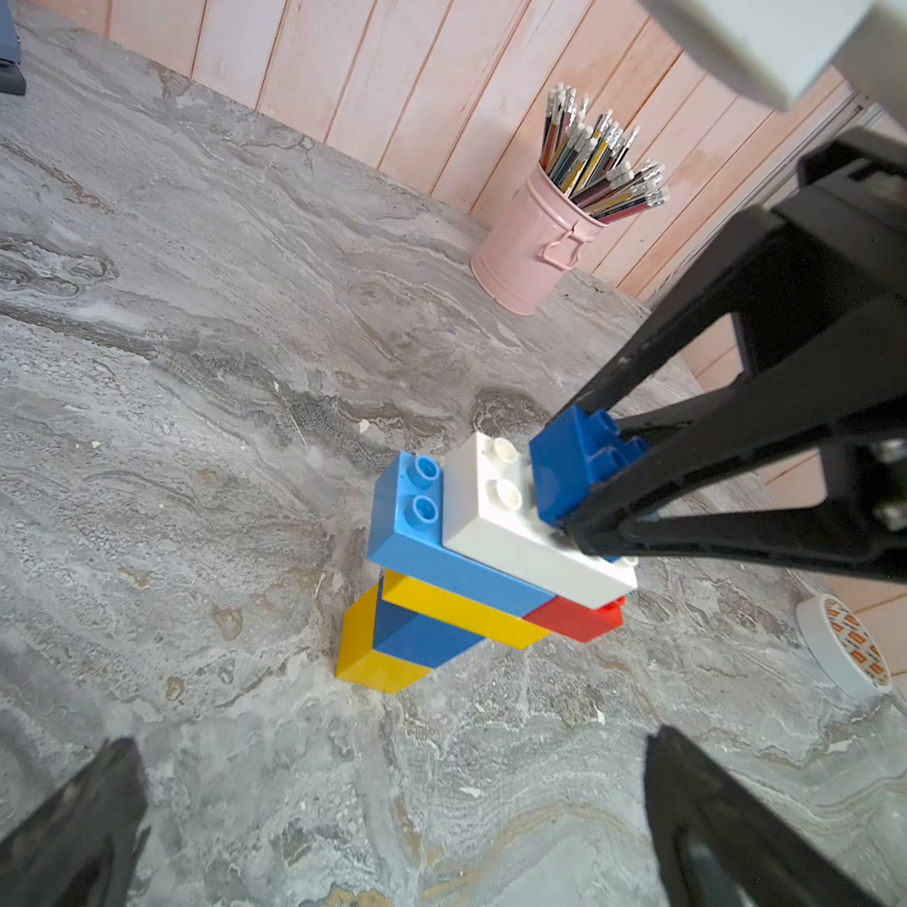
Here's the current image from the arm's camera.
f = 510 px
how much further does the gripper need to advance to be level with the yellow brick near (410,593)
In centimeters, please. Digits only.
6.3
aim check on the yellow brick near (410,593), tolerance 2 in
yes
